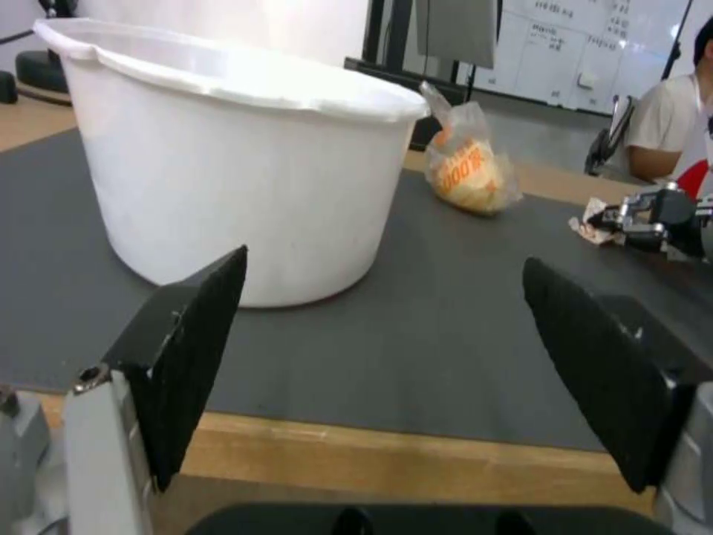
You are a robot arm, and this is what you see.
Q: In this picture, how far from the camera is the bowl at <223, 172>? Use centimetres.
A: The camera is 16.0 cm from the bowl at <223, 172>.
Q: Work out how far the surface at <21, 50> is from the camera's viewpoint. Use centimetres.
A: Somewhere near 66.0 cm.
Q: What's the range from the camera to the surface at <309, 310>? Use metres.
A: 0.212 m from the camera.
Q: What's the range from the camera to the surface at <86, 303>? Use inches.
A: Somewhere near 7.0 in.
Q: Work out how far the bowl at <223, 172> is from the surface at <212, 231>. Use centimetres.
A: Around 2.6 cm.
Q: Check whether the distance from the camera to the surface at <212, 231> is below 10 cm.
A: no
